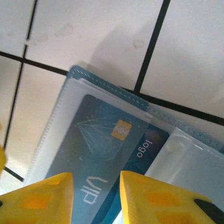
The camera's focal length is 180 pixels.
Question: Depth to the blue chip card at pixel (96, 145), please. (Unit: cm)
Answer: 10.8 cm, roughly.

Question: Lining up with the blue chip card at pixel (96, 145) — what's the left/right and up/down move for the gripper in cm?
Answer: Approximately 0.1 cm to the right and 0.8 cm up.

